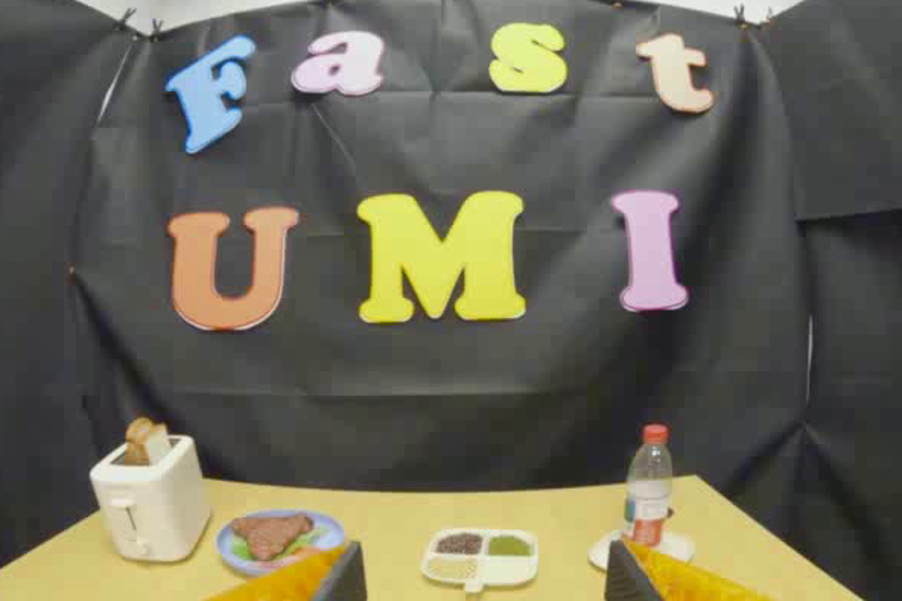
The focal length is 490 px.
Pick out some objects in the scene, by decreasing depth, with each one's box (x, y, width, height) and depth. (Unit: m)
1. colorful foam letter: [611, 190, 77, 122], 1.021 m
2. colorful foam letter: [357, 192, 169, 132], 1.006 m
3. colorful foam letter: [636, 33, 79, 81], 0.951 m
4. colorful foam letter: [488, 23, 79, 70], 0.947 m
5. colorful foam letter: [167, 207, 133, 123], 0.934 m
6. colorful foam letter: [292, 32, 91, 64], 0.917 m
7. colorful foam letter: [166, 35, 90, 119], 0.877 m
8. brown steak: [233, 514, 80, 47], 0.607 m
9. plastic bottle: [625, 425, 47, 121], 0.593 m
10. white divided sauce dish: [421, 526, 117, 72], 0.587 m
11. white toaster: [90, 435, 120, 126], 0.496 m

